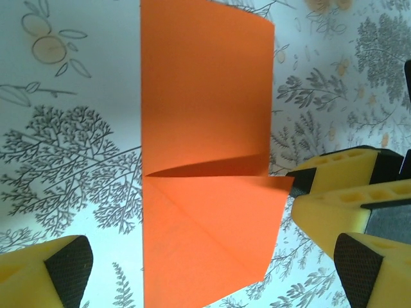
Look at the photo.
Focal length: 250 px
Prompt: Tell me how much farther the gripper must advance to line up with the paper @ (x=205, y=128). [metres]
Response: around 0.079 m

